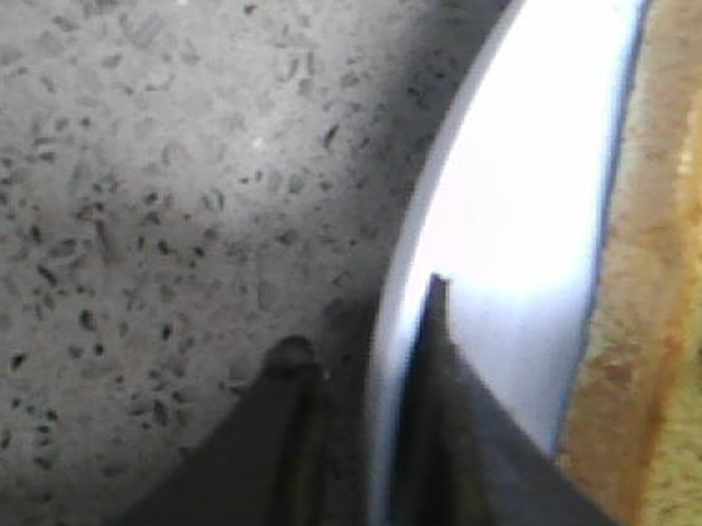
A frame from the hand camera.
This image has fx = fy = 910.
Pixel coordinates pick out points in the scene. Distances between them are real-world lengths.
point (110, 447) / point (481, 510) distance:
2.6 in
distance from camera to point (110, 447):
5.0 in
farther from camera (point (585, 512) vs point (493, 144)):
point (493, 144)
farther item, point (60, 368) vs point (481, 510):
point (60, 368)
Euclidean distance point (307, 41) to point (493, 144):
1.4 in
